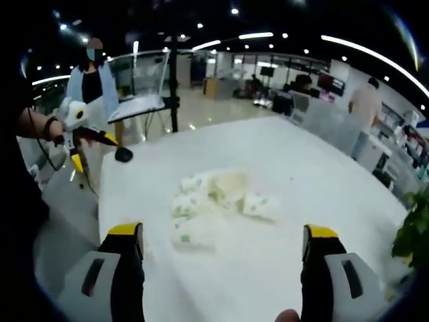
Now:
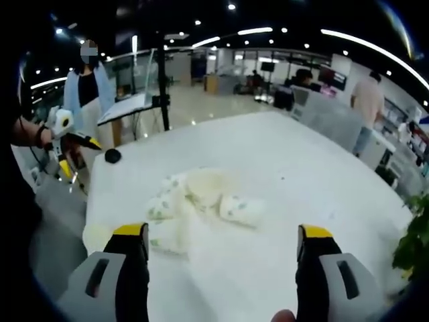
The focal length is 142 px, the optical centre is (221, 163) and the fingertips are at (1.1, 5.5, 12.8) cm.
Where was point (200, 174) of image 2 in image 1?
[226, 172]
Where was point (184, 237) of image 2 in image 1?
[210, 232]
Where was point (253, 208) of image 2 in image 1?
[272, 204]
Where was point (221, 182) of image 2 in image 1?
[245, 181]
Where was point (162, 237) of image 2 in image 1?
[193, 232]
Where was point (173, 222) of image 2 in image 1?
[201, 218]
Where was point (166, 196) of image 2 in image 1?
[193, 194]
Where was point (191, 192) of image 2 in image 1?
[218, 189]
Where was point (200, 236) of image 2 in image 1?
[225, 231]
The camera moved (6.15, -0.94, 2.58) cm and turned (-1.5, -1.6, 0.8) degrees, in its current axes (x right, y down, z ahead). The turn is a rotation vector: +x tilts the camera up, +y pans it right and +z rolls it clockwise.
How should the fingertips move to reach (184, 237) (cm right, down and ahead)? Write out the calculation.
Match in image 1: (210, 232)
Lens distortion: too large to triangulate
Estimated depth ≈ 24.6 cm
Right of the camera ≈ -7.4 cm
Down from the camera ≈ 14.6 cm
From the fingertips = (right, down, depth) - fingertips = (-7.4, 14.6, 24.6) - (1.1, 5.5, 12.8) = (-8.5, 9.1, 11.8) cm
Would the fingertips close on that exact spot? no
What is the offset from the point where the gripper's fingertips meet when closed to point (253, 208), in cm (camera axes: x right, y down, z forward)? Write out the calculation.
Match in image 1: (272, 204)
Lens distortion: too large to triangulate
Estimated depth ≈ 26.1 cm
Right of the camera ≈ 6.1 cm
Down from the camera ≈ 8.9 cm
From the fingertips = (right, down, depth) - fingertips = (6.1, 8.9, 26.1) - (1.1, 5.5, 12.8) = (5.0, 3.4, 13.3) cm
Would the fingertips close on that exact spot? no
